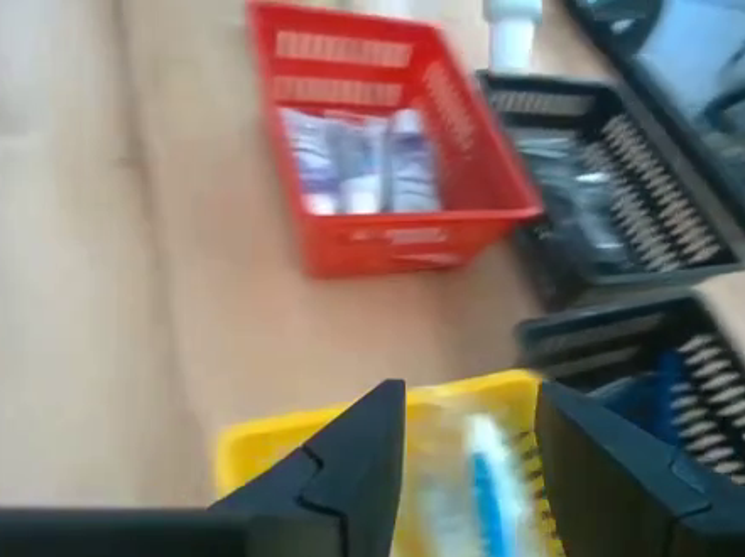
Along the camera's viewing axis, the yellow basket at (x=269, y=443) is 161 millimeters out.
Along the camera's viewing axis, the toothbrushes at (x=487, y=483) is 175 millimeters out.
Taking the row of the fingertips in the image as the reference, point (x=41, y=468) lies below it.
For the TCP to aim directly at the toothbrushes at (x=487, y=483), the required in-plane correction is 7 millimeters right and 59 millimeters down.
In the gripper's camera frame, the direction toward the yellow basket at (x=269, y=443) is down.
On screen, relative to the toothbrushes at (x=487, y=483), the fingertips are higher.
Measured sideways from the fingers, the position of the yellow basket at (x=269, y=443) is 58 millimeters left.
